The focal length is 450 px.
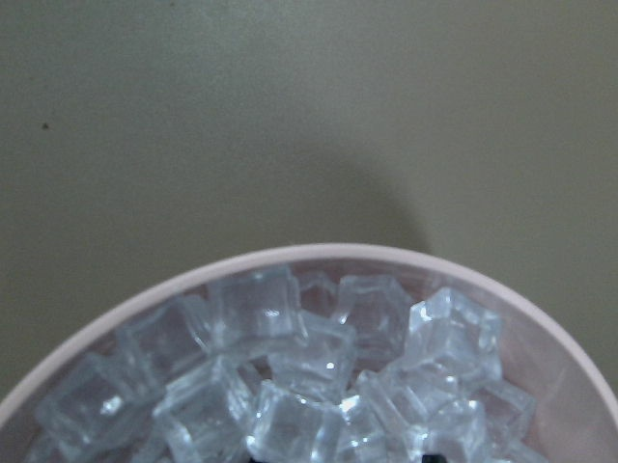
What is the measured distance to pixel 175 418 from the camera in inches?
5.20

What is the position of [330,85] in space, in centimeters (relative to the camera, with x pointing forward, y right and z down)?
(20.6, 0.9, -6.7)

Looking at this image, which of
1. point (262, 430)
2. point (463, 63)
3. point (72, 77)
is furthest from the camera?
point (463, 63)

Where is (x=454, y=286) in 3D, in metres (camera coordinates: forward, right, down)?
(0.154, 0.050, 0.020)

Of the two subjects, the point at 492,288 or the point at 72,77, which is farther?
the point at 492,288

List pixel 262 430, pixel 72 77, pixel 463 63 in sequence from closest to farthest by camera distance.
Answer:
pixel 262 430 → pixel 72 77 → pixel 463 63

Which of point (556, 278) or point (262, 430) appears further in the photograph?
point (556, 278)

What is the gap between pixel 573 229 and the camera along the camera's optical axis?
232 millimetres

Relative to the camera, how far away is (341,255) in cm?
20.7

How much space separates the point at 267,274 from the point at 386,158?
0.318 ft

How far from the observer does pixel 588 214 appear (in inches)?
9.19

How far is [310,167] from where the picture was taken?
207 millimetres

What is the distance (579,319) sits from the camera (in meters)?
0.236

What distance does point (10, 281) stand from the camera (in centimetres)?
18.8

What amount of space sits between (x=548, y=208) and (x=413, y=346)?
0.129 m

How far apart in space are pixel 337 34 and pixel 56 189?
14.1 centimetres

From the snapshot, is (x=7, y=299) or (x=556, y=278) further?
(x=556, y=278)

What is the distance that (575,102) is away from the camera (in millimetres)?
228

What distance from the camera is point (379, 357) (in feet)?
0.499

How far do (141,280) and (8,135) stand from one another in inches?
3.17

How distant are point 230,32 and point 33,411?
6.36 inches

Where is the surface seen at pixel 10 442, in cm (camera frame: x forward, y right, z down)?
(11.9, -8.1, 5.7)

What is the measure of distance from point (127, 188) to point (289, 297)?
9.6 centimetres
